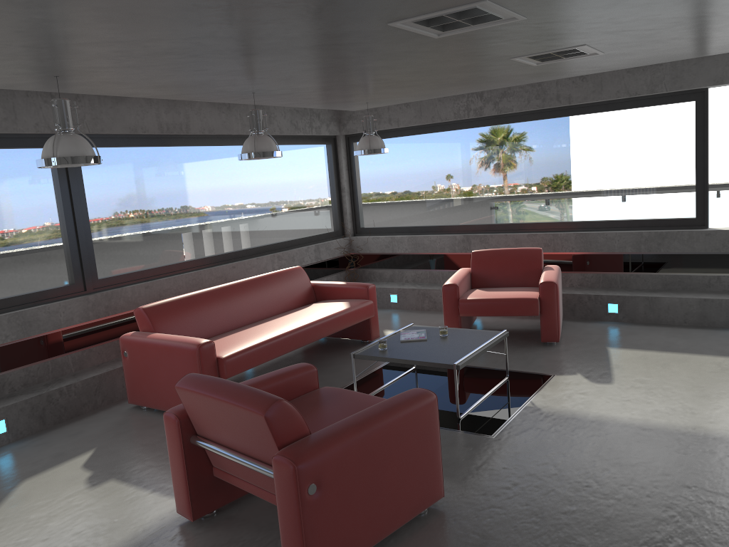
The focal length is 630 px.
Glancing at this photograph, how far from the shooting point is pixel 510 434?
14.4ft

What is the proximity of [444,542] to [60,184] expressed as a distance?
183 inches

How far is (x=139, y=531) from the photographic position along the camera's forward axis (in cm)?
354

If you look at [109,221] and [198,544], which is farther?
[109,221]

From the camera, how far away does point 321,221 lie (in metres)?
9.08

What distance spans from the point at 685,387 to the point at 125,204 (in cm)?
539

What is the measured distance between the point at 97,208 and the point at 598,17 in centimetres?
475

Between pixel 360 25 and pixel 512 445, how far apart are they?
2.80m

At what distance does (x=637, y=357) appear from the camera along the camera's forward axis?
5801 millimetres

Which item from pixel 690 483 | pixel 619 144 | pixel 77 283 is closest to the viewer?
pixel 690 483

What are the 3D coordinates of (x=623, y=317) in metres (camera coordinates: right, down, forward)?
(2.89, 0.49, 7.04)

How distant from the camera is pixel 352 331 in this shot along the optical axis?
7121mm

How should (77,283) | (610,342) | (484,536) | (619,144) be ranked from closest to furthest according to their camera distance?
(484,536), (77,283), (610,342), (619,144)

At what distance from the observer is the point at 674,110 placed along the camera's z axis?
272 inches

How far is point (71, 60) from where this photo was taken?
11.8ft

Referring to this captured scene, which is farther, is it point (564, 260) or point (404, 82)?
point (564, 260)

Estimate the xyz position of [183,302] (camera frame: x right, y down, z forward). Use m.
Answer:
(-1.68, 0.27, 5.87)

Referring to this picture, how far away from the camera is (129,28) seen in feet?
9.83

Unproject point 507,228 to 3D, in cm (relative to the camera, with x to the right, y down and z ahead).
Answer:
(185, -58, 817)

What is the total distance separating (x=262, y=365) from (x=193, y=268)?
1.41 meters

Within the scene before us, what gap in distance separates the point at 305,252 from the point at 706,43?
17.2 ft

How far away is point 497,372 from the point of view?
5708mm
